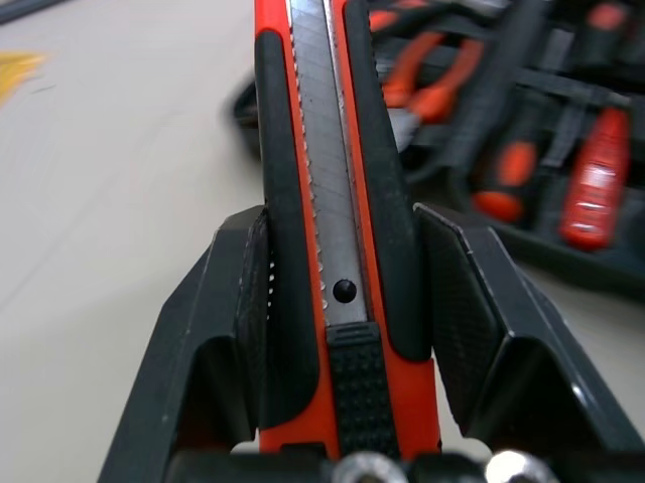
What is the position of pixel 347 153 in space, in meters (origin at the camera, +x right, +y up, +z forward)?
(0.006, 0.020, 0.089)

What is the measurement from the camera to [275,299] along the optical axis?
7.9cm

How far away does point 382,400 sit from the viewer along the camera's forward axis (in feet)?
0.235

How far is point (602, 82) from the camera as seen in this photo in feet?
0.840

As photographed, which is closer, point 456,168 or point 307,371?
point 307,371

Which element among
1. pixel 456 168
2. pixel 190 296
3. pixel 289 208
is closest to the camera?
pixel 190 296

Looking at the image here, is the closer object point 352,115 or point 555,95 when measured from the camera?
point 352,115

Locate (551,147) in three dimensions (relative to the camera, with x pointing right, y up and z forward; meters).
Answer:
(0.136, 0.055, 0.231)

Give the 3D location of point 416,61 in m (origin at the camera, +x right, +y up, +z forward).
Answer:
(0.067, 0.125, 0.274)

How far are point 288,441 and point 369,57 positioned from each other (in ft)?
0.287

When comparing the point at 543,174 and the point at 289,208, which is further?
the point at 543,174

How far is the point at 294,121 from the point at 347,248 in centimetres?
3.2

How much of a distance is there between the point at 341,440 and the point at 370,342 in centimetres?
1.8

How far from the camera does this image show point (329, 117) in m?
0.092

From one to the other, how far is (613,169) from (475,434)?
21.3cm

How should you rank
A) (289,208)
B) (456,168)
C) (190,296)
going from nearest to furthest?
(190,296) → (289,208) → (456,168)

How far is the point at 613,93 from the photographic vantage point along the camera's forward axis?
9.73 inches

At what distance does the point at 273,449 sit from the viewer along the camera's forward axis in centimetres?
7.2

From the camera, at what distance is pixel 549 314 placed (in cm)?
5.7

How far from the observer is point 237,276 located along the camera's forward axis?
6.2cm

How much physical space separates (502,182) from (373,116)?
0.149 meters

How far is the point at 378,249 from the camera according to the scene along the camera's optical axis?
8.1 cm

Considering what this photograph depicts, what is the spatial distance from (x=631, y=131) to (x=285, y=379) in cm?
25.7
